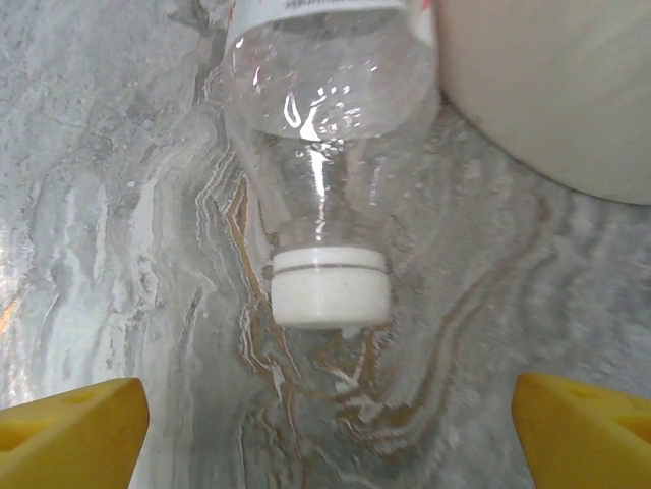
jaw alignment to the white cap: Left by 0.0 inches, then up by 0.8 inches
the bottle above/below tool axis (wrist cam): Up by 2.6 inches
